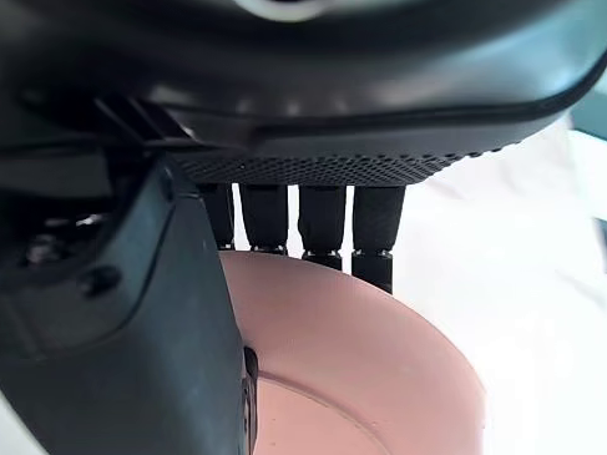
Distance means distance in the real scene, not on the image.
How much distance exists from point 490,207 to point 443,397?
503 mm

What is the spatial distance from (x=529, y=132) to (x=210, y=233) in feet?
0.182

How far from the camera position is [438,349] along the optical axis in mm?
115

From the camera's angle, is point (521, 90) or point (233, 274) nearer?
point (521, 90)

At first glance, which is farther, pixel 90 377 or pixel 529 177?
pixel 529 177

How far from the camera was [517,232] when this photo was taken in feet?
1.787

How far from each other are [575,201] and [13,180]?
728 millimetres

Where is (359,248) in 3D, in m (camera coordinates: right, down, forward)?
(0.021, 0.008, 0.140)

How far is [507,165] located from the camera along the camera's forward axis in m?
0.595

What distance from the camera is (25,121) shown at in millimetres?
46

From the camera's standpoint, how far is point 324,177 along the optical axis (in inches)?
3.04

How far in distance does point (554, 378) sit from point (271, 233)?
0.508 meters

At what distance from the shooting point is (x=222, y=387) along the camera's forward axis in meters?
0.068

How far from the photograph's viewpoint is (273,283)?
11.3 cm

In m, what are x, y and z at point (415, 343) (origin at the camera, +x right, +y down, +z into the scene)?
(0.034, 0.035, 0.112)

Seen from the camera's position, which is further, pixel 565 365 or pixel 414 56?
pixel 565 365

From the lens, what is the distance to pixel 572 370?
1.565 feet
